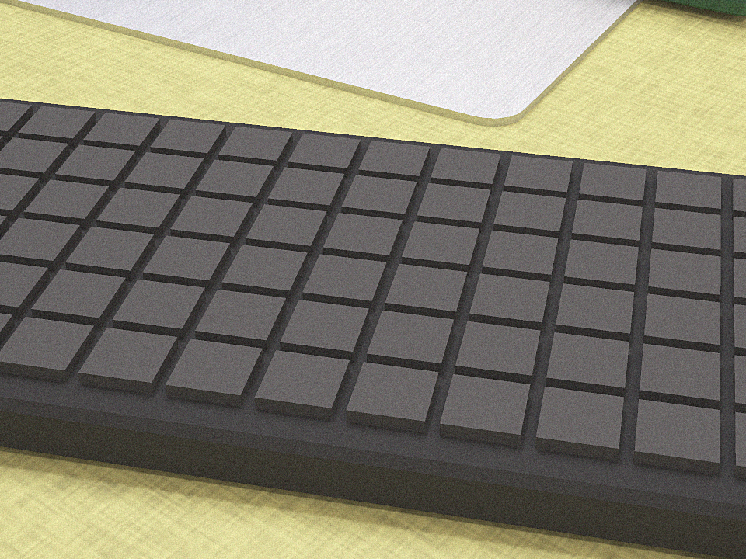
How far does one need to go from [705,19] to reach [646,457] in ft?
0.832

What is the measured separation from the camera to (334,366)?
0.279 meters

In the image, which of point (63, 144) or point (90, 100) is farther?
point (90, 100)

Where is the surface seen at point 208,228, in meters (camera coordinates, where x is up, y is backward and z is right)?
(0.012, -0.323, -0.040)

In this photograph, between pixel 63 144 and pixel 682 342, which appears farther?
pixel 63 144

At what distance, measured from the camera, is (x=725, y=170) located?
1.250ft

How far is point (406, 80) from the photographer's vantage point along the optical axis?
423mm

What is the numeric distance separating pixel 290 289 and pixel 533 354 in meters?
0.058

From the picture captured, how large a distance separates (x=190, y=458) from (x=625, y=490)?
86 mm

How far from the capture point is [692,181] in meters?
0.342

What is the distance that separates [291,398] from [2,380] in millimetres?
62

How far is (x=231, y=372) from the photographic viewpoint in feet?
0.910

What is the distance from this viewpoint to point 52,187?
0.339 metres

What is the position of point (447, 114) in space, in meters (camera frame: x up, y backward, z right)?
(0.050, -0.407, 0.023)

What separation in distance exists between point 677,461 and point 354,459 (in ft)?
0.204

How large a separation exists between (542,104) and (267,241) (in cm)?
13.2

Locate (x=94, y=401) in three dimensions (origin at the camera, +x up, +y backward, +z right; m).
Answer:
(-0.025, -0.274, -0.057)

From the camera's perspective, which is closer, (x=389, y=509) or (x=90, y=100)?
(x=389, y=509)

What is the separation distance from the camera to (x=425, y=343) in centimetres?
28.6

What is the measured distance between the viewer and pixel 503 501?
0.259m

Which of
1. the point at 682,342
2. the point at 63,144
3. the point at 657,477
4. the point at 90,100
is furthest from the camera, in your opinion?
the point at 90,100

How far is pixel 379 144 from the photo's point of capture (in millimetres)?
359

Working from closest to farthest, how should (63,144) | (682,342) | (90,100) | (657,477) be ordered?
(657,477) < (682,342) < (63,144) < (90,100)
